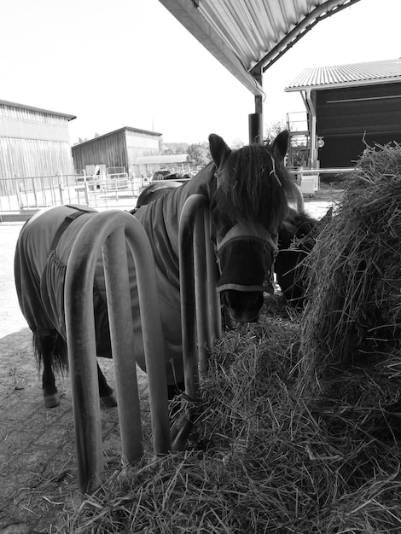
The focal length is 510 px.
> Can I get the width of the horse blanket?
3.7 feet
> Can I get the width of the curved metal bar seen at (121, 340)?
1.2 feet
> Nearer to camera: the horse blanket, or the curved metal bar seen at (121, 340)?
the curved metal bar
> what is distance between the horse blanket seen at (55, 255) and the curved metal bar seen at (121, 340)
5.6 feet
